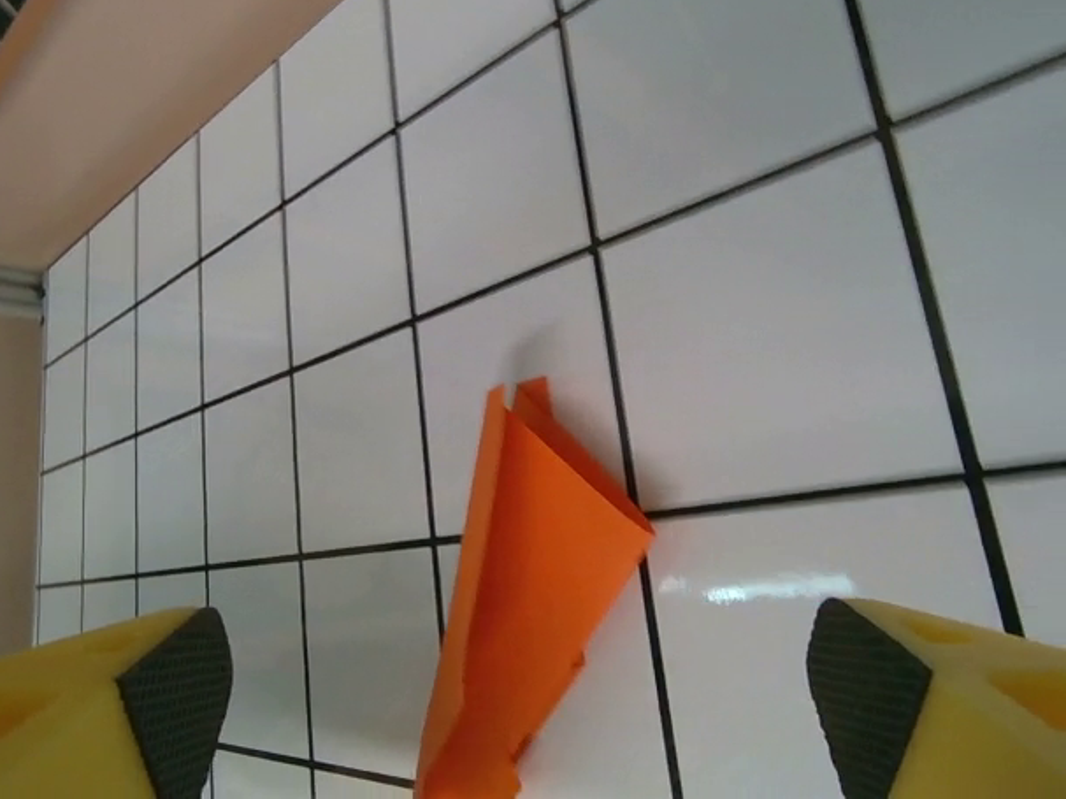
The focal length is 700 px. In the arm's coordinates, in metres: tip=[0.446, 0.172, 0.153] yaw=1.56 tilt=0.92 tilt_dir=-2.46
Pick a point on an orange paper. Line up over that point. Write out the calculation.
Orange paper: pixel (557, 539)
Where the gripper would land: (831, 571)
Gap right in the image ≈ -0.083 m
Gap up in the image ≈ 0.009 m
Image right, in the arm's axes = (cos(yaw), sin(yaw)) = (cos(1.56), sin(1.56)) = (0.011, 1.000)
Image up, in the arm's axes = (-sin(yaw), cos(yaw)) = (-1.000, 0.011)
Move = gap right × image right + gap up × image up = -0.083 × (0.011, 1.000) + 0.009 × (-1.000, 0.011) = (-0.010, -0.083) m
Goal = tip + move = (0.446, 0.172) + (-0.010, -0.083) = (0.436, 0.089) m
Length of the move = √((-0.010)² + (-0.083)²) = 0.084 m
Lined up already (within 0.02 m)? 0.084 ≥ 0.02, so no
